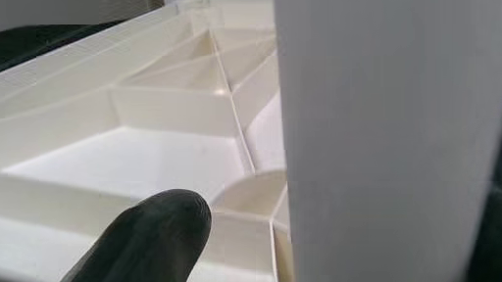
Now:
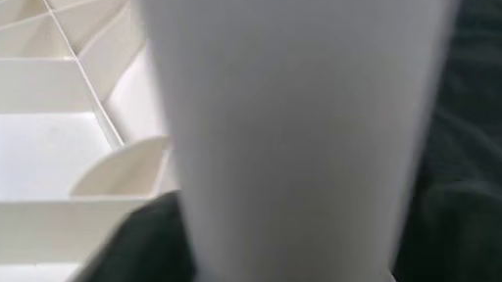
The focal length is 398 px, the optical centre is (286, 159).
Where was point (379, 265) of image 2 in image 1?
moved
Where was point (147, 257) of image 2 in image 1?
on the gripper
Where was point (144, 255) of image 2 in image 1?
on the gripper
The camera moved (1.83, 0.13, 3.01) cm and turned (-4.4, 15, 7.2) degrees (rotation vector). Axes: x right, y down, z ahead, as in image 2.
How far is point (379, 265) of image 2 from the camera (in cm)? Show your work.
Match in image 1: it moved, so can't triangulate
Estimated depth ~ 6.5 cm
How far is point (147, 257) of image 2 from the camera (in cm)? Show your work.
Match in image 1: it moves with the camera, so can't triangulate
Estimated depth ~ 6.4 cm
